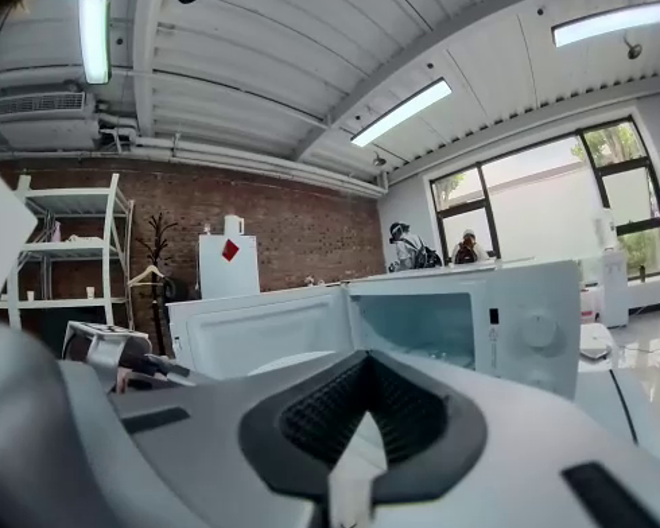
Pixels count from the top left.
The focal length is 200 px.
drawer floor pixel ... not in the image
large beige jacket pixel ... not in the image
